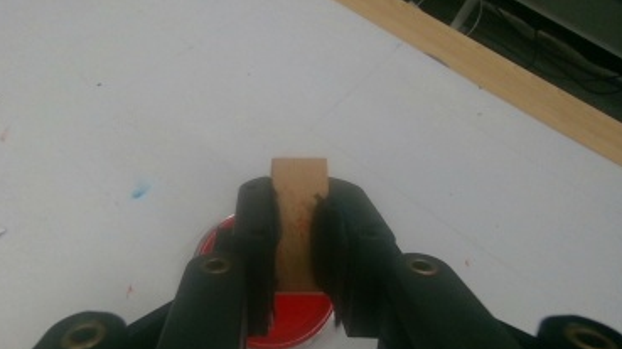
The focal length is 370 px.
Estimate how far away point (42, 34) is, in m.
0.277
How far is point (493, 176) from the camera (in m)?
0.268
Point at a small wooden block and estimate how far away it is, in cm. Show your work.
Position in the image: (299, 174)
Edges: (300, 159), (300, 290)
Size in pixels = 290 - 159 = 131 px
True size: about 3.9 cm
Distance = focal length * true size / size in pixels = 370 * 3.9 / 131 = 11.0 cm
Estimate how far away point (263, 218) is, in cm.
8.7
